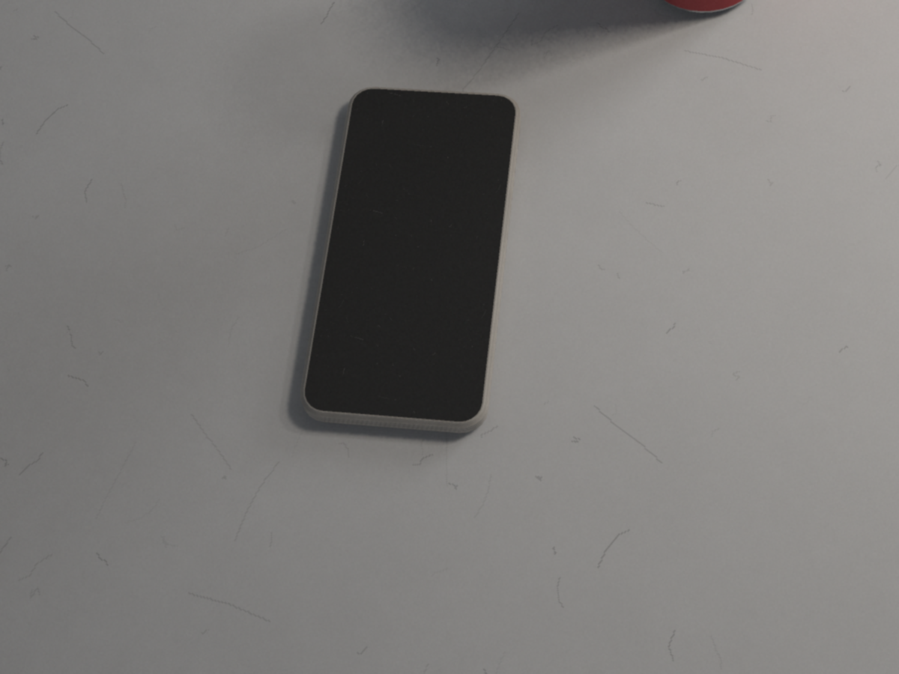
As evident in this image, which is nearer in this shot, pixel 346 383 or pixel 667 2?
pixel 346 383

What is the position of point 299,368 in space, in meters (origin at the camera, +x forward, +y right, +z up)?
(0.604, -0.058, -0.012)

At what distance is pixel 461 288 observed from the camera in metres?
0.604

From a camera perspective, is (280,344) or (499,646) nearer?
(499,646)

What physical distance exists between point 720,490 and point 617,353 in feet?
0.216

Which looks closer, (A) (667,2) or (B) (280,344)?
(B) (280,344)

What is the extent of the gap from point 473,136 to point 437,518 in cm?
15.9

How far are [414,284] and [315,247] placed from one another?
0.155ft

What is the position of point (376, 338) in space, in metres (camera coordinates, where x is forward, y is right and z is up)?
(0.598, -0.028, 0.000)

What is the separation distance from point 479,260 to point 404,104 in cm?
7.9

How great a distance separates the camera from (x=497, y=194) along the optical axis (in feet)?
2.037

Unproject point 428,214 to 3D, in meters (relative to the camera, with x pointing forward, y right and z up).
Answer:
(0.619, -0.008, 0.048)

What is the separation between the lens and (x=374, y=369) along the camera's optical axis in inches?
23.33

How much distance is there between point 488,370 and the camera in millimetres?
589

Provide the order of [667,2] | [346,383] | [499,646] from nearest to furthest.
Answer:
[499,646], [346,383], [667,2]

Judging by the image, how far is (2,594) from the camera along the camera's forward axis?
22.62 inches

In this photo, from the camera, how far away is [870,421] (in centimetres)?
57.8

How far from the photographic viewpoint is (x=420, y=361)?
1.944 feet

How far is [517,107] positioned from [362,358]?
0.126 metres

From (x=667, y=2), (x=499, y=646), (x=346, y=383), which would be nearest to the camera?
(x=499, y=646)

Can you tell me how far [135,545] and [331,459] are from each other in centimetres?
7.9

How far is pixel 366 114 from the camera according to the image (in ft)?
2.104

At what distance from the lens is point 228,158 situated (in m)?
0.647
